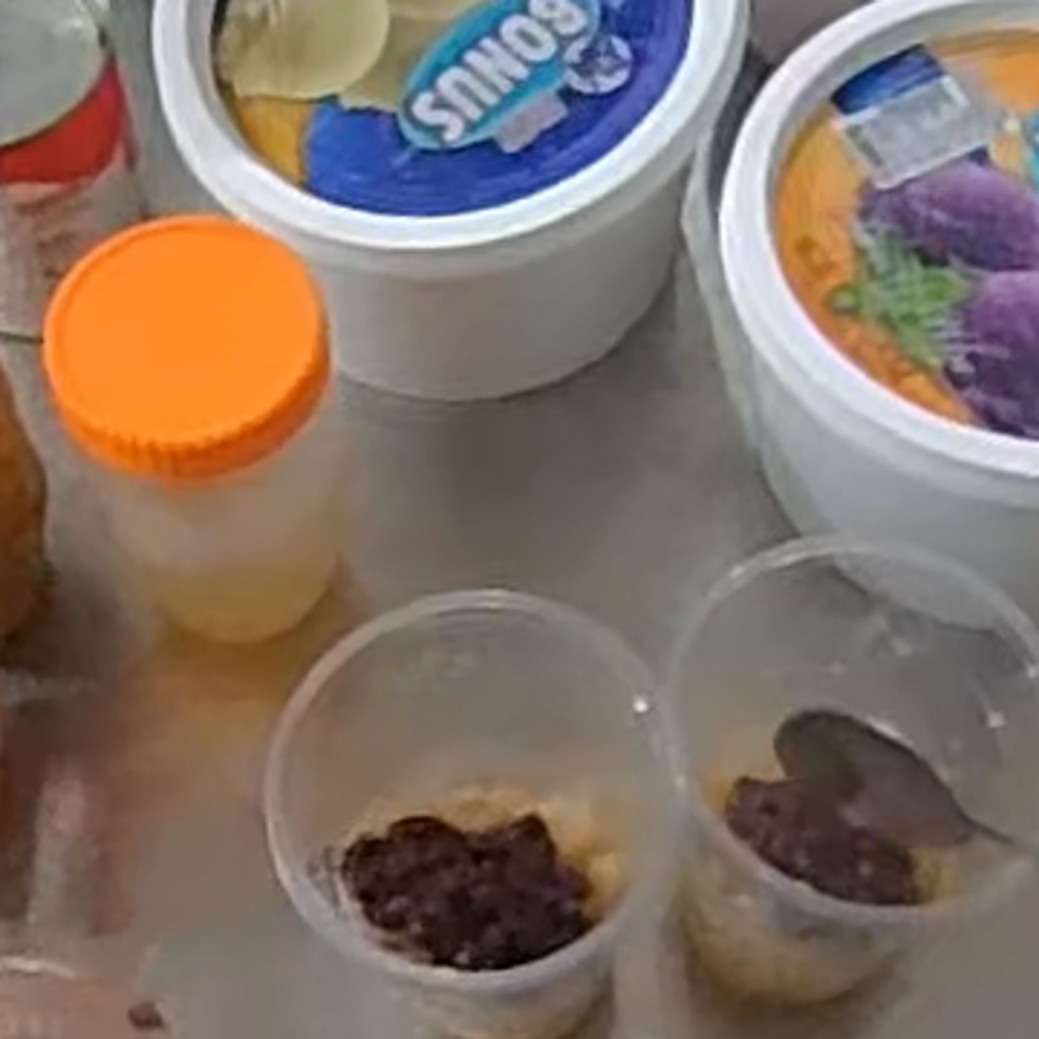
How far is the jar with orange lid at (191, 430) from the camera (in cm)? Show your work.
Endpoints: (159, 218), (246, 648)
Real span ≈ 12.1 cm
Apparent span = √((246 - 159)² + (648 - 218)²) = 439 px
Focal length ≈ 2060 px
Distance = focal length · real span / apparent span = 2060 · 12.1 / 439 = 56.8 cm
